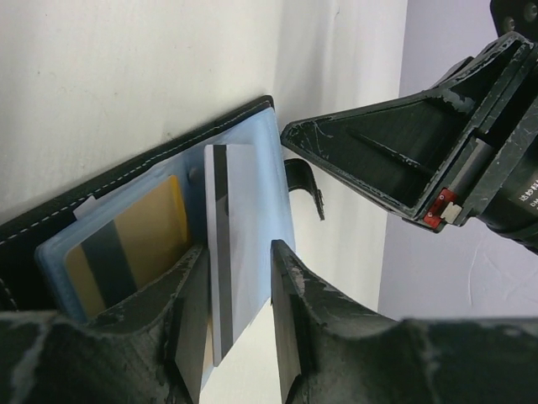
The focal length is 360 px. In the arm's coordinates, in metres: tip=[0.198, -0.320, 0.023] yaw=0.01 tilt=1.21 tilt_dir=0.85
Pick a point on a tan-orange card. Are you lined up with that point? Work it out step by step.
Tan-orange card: pixel (143, 240)
Spot straight below the gripper: (225, 246)
Gap right in the picture ≈ -0.044 m
Gap up in the picture ≈ 0.010 m
Picture right, in the arm's axes = (cos(yaw), sin(yaw)) = (cos(0.01), sin(0.01)) = (1.000, 0.010)
Picture up, in the arm's axes = (-sin(yaw), cos(yaw)) = (-0.010, 1.000)
Move = gap right × picture right + gap up × picture up = -0.044 × (1.000, 0.010) + 0.010 × (-0.010, 1.000) = (-0.044, 0.010) m
Goal = tip + move = (0.198, -0.320) + (-0.044, 0.010) = (0.154, -0.310) m
Distance to move = √((-0.044)² + 0.010²) = 0.045 m
Lined up (within 0.02 m)? 0.045 ≥ 0.02, so no
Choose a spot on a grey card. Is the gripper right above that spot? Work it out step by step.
Grey card: pixel (239, 244)
Spot straight below the gripper: (225, 246)
Gap right in the picture ≈ 0.014 m
Gap up in the picture ≈ -0.002 m
Picture right, in the arm's axes = (cos(yaw), sin(yaw)) = (cos(0.01), sin(0.01)) = (1.000, 0.010)
Picture up, in the arm's axes = (-sin(yaw), cos(yaw)) = (-0.010, 1.000)
Move = gap right × picture right + gap up × picture up = 0.014 × (1.000, 0.010) + (-0.002) × (-0.010, 1.000) = (0.014, -0.002) m
Goal = tip + move = (0.198, -0.320) + (0.014, -0.002) = (0.212, -0.322) m
Distance to move = √(0.014² + (-0.002)²) = 0.014 m
Lined up (within 0.02 m)? 0.014 < 0.02, so yes
